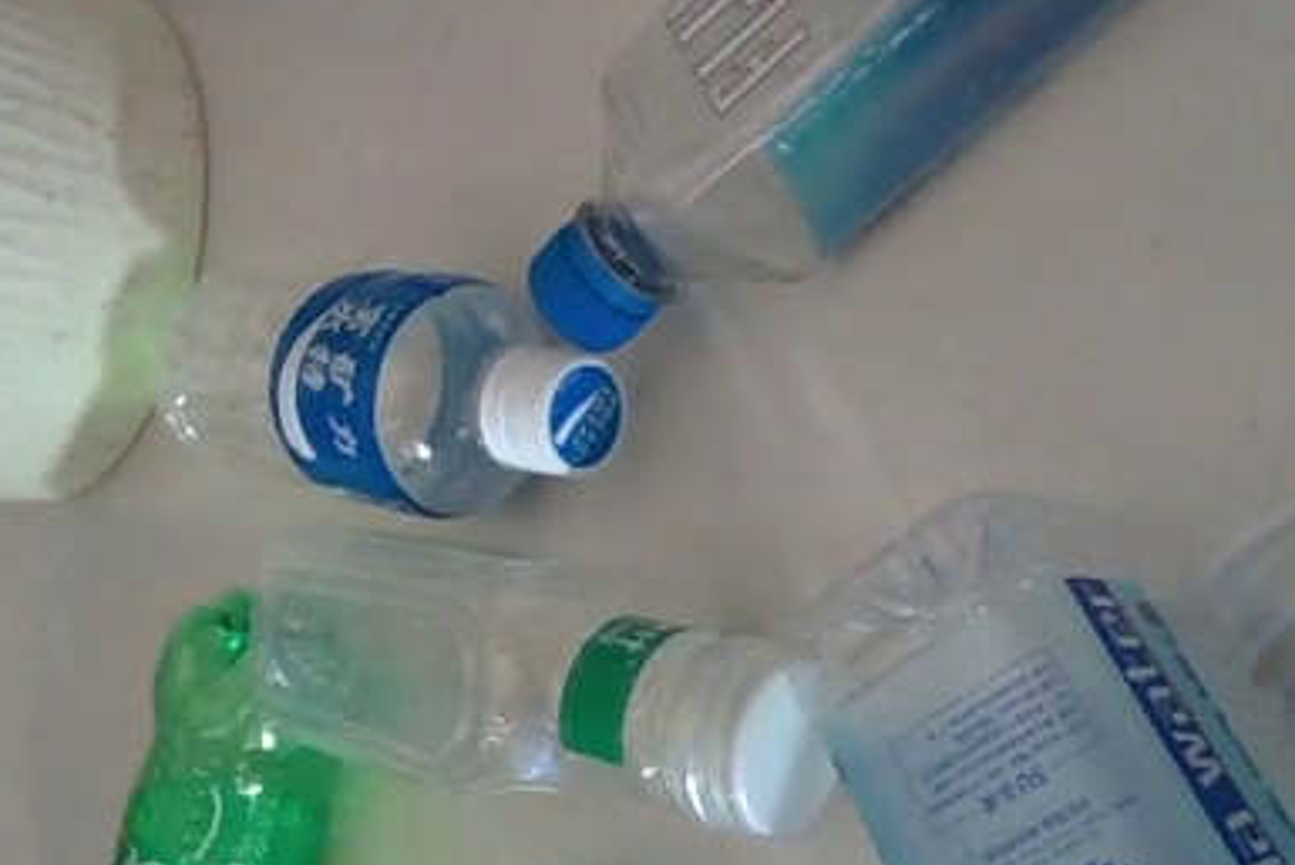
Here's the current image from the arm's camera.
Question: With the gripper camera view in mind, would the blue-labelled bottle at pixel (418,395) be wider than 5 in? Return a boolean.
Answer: False

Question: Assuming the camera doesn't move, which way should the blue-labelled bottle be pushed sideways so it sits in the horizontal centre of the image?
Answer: Right

